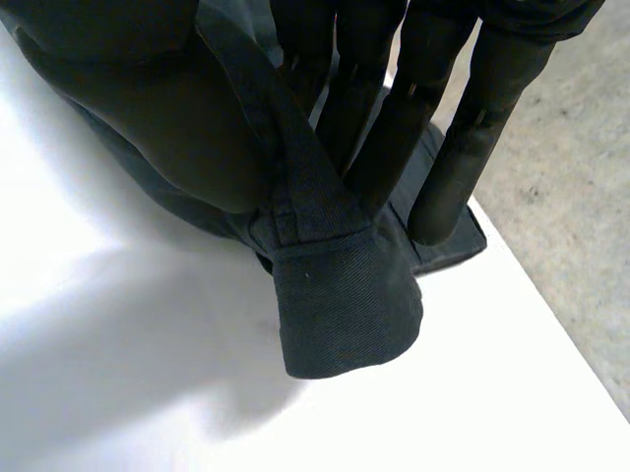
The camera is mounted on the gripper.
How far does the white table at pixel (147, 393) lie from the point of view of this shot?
0.158 m.

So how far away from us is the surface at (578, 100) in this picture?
0.532 m.

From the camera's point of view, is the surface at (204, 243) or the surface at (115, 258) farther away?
The surface at (204, 243).

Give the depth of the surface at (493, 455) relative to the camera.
0.286 m.

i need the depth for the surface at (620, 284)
0.528 m.

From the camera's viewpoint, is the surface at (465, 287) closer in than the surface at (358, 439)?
Nope.

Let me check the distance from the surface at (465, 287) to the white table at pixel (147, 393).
0.344 m.

